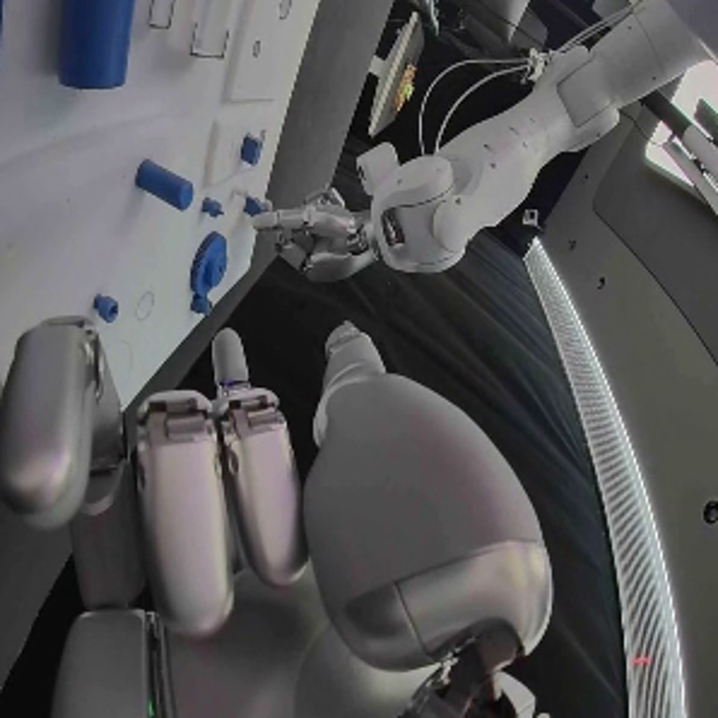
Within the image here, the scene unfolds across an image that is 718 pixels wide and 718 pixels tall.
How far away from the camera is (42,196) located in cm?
9.9

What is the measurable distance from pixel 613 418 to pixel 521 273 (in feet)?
4.816

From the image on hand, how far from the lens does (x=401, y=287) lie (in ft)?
4.521

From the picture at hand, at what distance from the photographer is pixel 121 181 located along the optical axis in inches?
5.94

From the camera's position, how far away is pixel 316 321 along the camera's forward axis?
39.64 inches

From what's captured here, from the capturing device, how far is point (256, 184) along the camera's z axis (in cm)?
38.2

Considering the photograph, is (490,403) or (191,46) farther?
(490,403)

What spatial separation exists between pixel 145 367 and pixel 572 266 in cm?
269.1

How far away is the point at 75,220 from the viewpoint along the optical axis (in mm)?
126

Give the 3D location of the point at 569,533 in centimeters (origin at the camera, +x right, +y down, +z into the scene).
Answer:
(82.5, 52.7, 105.3)

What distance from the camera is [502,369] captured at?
57.00 inches

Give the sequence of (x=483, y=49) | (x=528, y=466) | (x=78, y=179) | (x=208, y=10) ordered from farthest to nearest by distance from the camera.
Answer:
1. (x=483, y=49)
2. (x=528, y=466)
3. (x=208, y=10)
4. (x=78, y=179)

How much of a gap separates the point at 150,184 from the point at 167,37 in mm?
78

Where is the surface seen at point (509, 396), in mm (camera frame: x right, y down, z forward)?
(661, 128, 1352)

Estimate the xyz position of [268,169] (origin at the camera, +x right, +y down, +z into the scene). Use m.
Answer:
(-0.117, -0.204, 0.398)

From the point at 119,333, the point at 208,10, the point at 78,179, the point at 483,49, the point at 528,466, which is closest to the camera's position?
the point at 78,179

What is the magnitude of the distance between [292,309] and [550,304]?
2119 mm

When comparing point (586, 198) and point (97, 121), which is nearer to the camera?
point (97, 121)

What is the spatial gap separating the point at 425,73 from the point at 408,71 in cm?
75.5

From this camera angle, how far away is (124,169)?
149mm

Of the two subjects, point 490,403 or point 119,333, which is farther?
point 490,403

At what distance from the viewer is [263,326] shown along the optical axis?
0.890 meters

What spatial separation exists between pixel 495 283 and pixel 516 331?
0.379 m
